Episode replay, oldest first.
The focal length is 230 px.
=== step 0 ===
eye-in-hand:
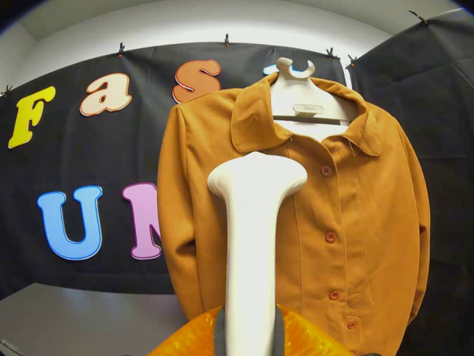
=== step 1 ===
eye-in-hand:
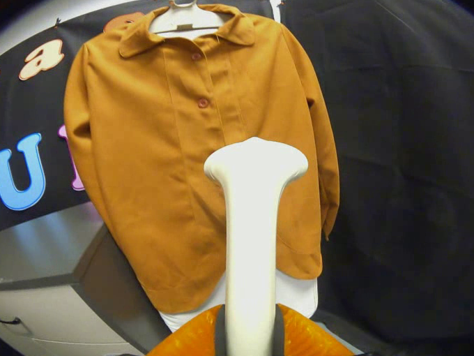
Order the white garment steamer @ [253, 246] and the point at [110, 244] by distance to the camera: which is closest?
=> the white garment steamer @ [253, 246]
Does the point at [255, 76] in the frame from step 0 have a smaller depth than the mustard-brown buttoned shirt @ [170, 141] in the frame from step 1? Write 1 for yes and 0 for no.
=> 0
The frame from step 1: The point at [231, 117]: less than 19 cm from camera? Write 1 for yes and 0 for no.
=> 0
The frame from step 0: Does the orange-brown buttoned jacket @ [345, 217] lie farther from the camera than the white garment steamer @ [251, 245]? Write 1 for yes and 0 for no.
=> 1
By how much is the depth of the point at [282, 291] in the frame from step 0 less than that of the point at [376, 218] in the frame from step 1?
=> 42 cm
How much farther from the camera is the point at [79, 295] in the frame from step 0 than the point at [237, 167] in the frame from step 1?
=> 21 cm
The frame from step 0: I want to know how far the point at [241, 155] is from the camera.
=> 30 cm
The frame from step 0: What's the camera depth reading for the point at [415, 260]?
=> 28 cm
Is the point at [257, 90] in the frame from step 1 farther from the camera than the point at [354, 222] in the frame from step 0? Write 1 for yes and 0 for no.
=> 1
